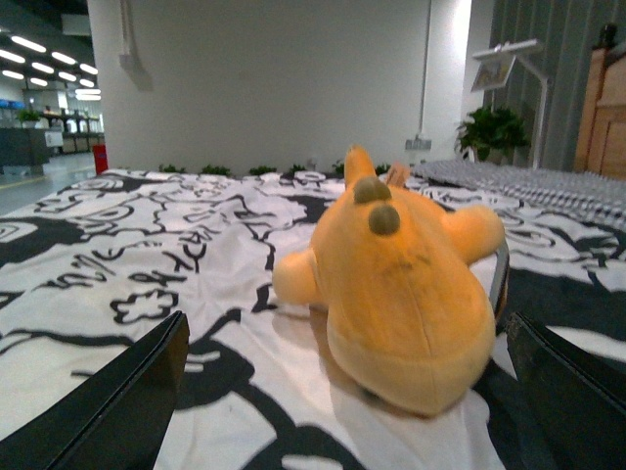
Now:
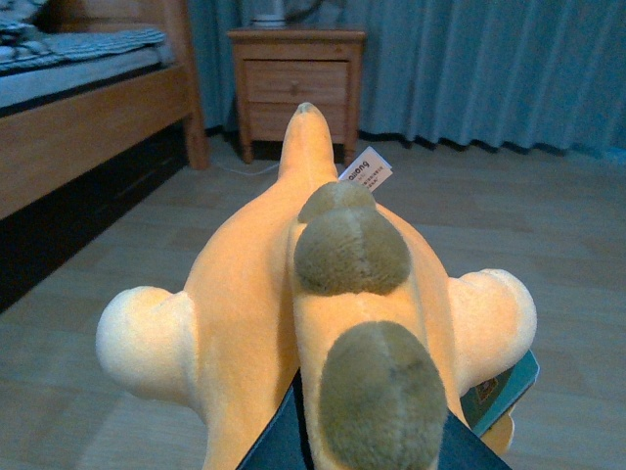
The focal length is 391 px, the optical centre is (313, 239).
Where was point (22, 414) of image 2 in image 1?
out of view
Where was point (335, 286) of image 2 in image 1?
moved
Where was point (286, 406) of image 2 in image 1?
on the gripper
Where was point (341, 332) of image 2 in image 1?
moved
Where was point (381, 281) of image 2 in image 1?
moved
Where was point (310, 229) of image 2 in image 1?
moved
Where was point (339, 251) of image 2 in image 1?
moved
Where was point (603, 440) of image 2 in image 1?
out of view
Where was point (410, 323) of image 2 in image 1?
moved
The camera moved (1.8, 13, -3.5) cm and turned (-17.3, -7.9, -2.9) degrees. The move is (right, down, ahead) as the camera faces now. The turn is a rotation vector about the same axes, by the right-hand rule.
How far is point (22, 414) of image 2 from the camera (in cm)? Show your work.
Match in image 1: out of view, so can't triangulate
Estimated depth: about 65.3 cm
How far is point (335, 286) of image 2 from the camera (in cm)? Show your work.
Match in image 1: it moved, so can't triangulate
Estimated depth: about 7.0 cm
